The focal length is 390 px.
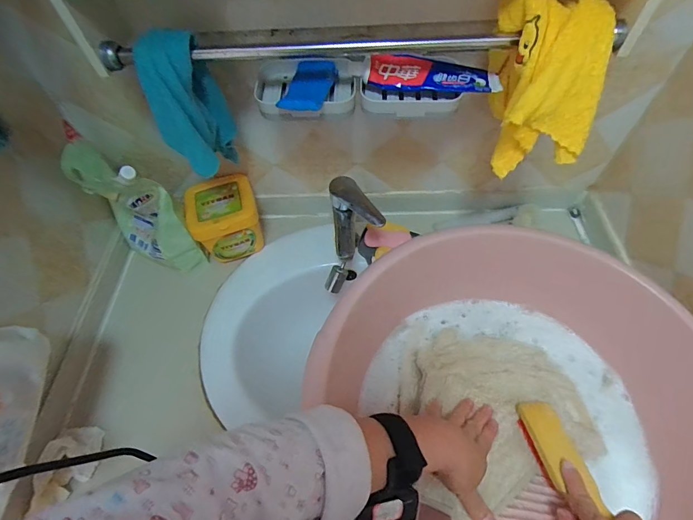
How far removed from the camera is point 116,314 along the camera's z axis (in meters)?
0.69

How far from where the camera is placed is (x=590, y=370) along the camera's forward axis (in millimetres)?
545

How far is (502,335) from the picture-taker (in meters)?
0.58

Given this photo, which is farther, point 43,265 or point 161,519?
point 43,265

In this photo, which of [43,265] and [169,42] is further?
[43,265]

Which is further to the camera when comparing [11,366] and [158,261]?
[158,261]

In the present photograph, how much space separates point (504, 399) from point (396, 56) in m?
0.46

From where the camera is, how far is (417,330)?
0.59 meters

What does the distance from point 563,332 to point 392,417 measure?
36.1 cm

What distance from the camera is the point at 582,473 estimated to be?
39.8 centimetres

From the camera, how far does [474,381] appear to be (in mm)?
526

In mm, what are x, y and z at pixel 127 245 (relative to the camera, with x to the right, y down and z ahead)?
(-414, -28, 733)

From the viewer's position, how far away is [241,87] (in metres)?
0.58

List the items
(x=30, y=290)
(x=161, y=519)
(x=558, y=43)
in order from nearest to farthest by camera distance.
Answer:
(x=161, y=519), (x=558, y=43), (x=30, y=290)

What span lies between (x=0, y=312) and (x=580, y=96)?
2.635ft

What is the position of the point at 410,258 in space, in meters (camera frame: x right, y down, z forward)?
(0.093, -0.002, 0.566)

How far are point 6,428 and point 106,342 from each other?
283 millimetres

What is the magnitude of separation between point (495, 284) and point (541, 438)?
0.23m

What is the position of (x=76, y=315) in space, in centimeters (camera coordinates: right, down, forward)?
(-43.4, 8.9, 62.1)

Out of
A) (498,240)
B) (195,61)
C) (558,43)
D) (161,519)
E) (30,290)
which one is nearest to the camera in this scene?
(161,519)

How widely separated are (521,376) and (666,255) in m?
0.28

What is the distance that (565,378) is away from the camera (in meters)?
0.54

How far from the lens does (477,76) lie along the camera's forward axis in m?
0.48
